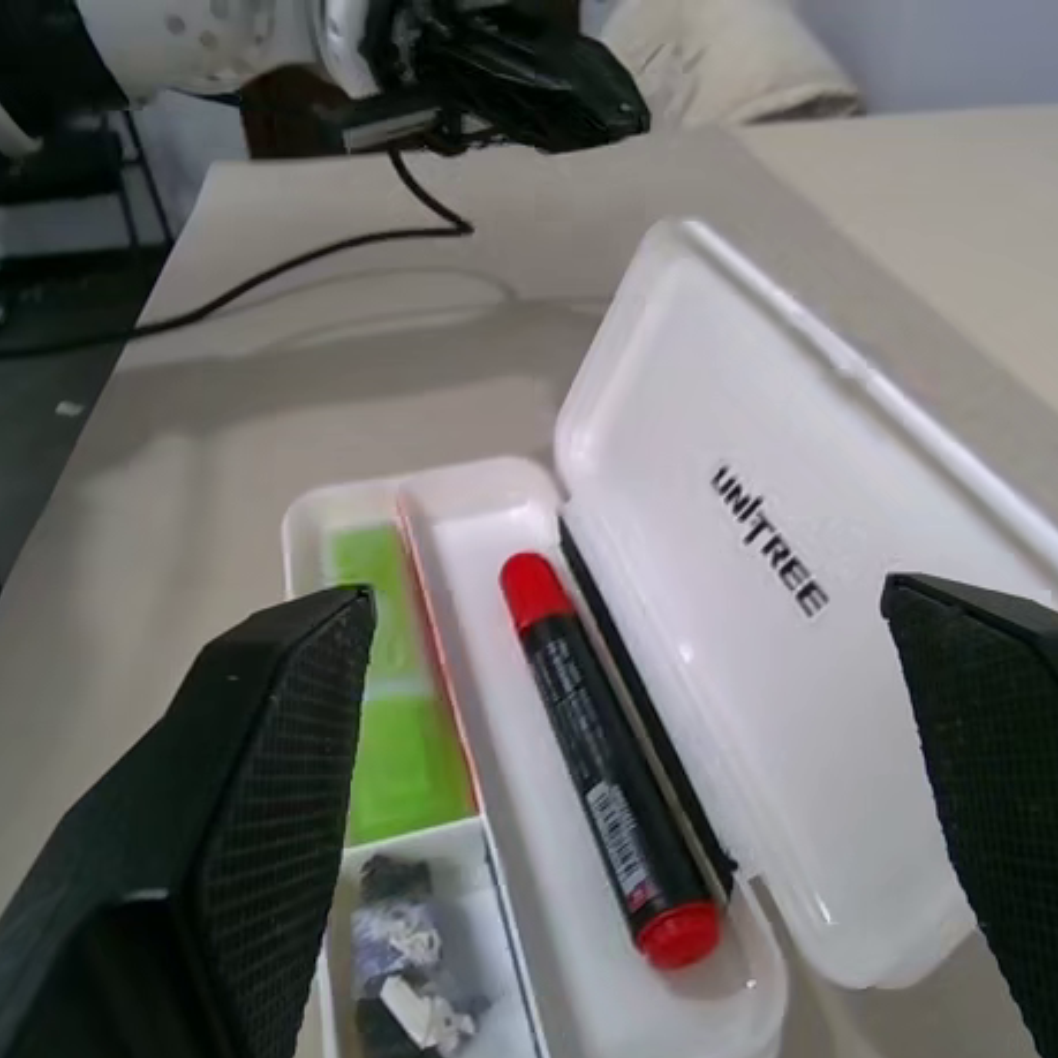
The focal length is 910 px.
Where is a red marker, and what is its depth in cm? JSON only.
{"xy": [671, 911], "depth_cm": 18.0}
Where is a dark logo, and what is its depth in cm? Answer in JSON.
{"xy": [764, 535], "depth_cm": 21.0}
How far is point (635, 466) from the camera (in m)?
0.264
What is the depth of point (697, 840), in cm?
20.0
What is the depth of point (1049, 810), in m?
0.071
